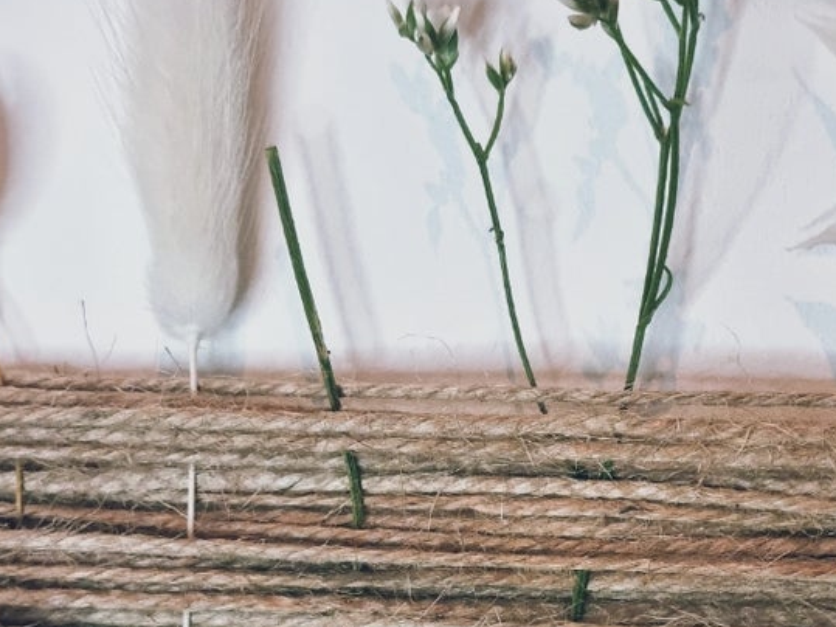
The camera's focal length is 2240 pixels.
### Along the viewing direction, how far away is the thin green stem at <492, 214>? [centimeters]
22 centimetres.

